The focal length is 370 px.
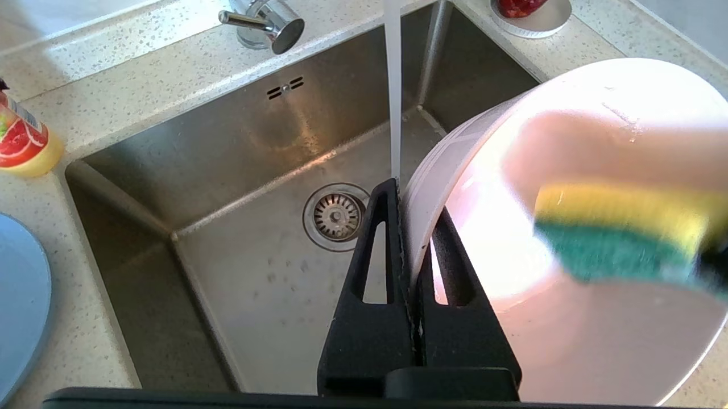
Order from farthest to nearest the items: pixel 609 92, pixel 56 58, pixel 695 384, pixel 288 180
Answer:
pixel 288 180 → pixel 56 58 → pixel 695 384 → pixel 609 92

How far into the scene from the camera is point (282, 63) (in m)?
0.437

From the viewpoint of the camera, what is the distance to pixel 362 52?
486mm

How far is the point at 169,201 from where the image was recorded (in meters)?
0.490

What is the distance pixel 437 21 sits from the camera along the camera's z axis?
1.653 ft

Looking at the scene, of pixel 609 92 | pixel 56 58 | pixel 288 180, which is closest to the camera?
pixel 609 92

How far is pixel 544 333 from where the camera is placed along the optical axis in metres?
0.159

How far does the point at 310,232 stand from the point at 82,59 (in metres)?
0.349

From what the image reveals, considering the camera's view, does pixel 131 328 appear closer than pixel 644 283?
No

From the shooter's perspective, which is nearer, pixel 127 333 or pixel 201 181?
pixel 127 333

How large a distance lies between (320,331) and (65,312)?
289 millimetres

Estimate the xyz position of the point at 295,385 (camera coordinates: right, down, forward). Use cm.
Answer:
(-8.9, 23.2, 47.5)

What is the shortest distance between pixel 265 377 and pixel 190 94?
1.190 feet

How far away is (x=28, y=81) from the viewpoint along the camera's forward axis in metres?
0.408

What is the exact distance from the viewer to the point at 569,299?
16.2 centimetres

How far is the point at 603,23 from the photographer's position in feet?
1.510

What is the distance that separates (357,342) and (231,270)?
50.6cm

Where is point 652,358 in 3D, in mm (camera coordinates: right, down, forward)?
(107, 57, 137)

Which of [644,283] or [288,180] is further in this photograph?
[288,180]

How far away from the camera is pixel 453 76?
536mm

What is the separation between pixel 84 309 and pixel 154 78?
0.886ft

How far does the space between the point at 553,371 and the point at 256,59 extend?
42.5 cm

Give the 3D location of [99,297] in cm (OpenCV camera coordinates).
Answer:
(-22.2, 7.7, 30.8)
